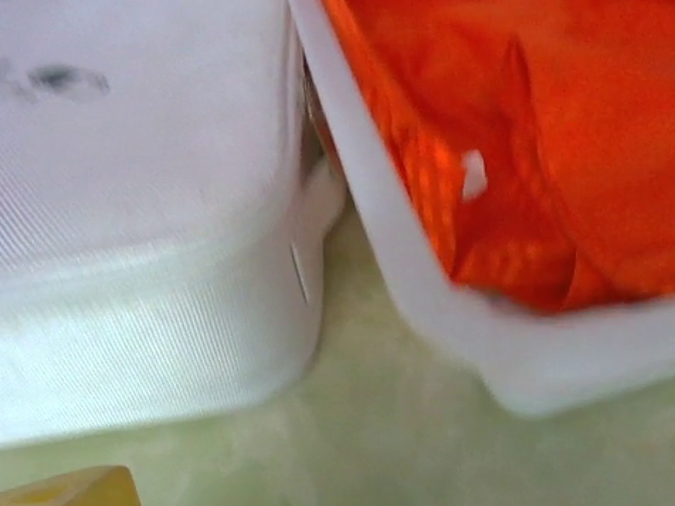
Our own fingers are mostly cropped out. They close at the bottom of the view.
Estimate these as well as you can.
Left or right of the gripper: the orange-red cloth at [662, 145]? Right
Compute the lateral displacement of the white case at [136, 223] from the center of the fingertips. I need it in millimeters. Left: 84 millimeters
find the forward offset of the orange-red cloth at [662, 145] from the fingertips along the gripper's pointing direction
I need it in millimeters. 149 millimeters
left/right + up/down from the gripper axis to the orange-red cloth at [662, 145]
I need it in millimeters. Right: 102 millimeters / up: 26 millimeters
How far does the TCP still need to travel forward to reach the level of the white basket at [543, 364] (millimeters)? 26 millimeters
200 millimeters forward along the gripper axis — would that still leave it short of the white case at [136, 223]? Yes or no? No
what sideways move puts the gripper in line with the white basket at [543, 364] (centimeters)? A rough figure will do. Right: 3 centimeters
